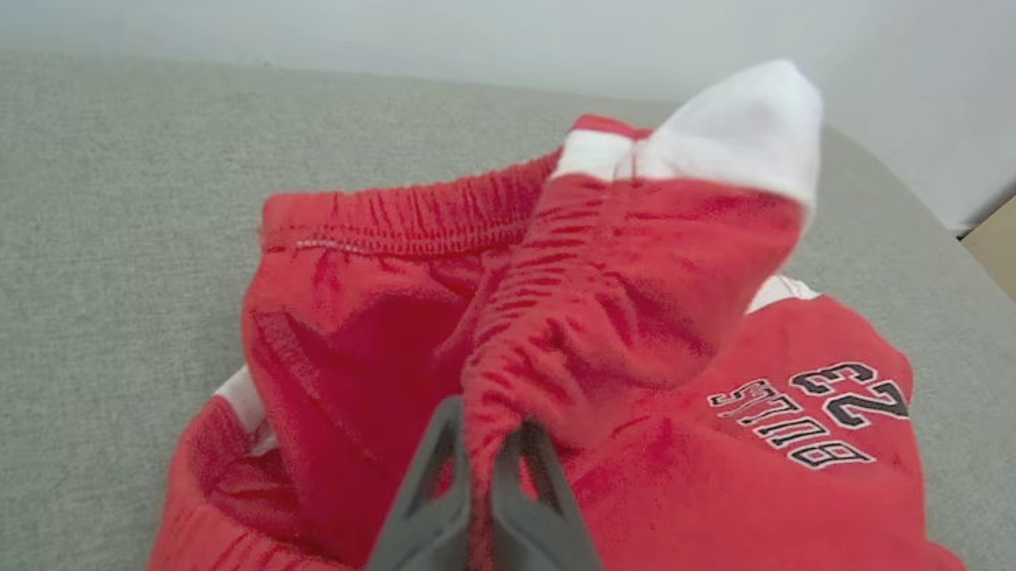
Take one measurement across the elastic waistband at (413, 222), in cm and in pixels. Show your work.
Actual span ≈ 1.7 cm
Endpoints: (408, 186), (419, 257)
Apparent span = √((419 − 408)² + (257 − 186)²) = 72 px
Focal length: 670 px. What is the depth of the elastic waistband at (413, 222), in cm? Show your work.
Depth = focal length × actual span ÷ apparent span = 670 × 1.7 ÷ 72 = 15.8 cm
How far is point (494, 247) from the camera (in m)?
0.147
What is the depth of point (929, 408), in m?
0.310
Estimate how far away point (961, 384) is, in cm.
34.1
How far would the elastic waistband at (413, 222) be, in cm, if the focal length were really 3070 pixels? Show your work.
Depth = focal length × actual span ÷ apparent span = 3070 × 1.7 ÷ 72 = 72.5 cm
